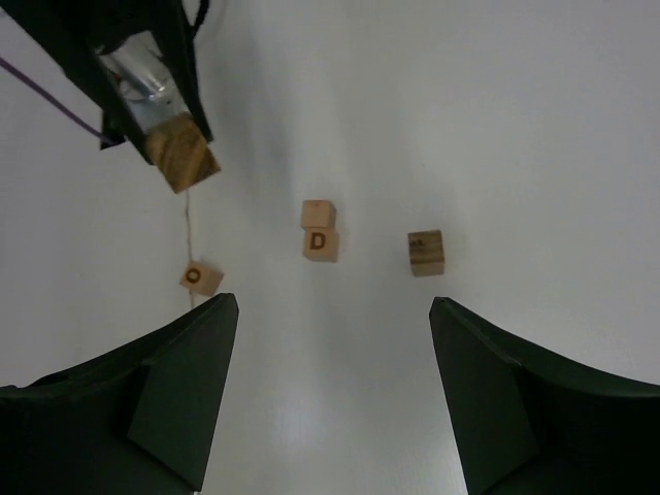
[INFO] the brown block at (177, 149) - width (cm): 2.9
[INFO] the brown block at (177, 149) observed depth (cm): 21.9
